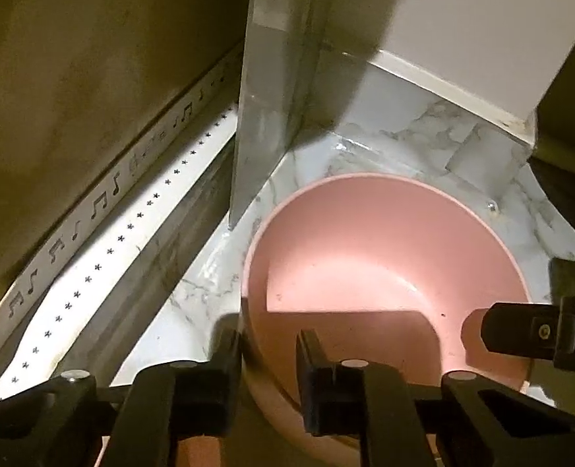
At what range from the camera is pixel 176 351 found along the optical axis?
20.1cm

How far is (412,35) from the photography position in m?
0.246

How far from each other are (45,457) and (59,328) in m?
0.084

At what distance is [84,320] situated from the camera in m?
0.144

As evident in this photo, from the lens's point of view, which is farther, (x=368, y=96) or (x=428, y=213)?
(x=368, y=96)

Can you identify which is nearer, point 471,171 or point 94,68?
point 94,68

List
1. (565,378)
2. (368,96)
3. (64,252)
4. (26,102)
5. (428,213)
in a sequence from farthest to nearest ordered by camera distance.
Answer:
(368,96) → (565,378) → (428,213) → (64,252) → (26,102)

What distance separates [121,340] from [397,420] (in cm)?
13.6

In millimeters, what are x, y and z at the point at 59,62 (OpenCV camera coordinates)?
(-54, -40, 103)

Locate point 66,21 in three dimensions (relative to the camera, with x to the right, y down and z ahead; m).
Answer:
(-0.050, -0.048, 0.098)

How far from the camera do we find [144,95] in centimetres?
15.3

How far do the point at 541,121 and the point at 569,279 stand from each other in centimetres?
11.1

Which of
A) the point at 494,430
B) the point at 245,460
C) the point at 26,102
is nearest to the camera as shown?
the point at 494,430

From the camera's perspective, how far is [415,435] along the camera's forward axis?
0.074m

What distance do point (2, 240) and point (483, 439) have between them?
0.387ft

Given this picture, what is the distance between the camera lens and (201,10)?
0.158 meters

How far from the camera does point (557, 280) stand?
10.60 inches

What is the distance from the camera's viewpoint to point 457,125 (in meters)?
0.262

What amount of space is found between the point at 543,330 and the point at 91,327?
0.145 meters

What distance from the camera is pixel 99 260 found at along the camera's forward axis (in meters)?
0.154

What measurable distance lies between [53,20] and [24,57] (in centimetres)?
1.1

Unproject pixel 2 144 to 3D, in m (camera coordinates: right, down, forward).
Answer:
(-0.064, -0.020, 0.097)
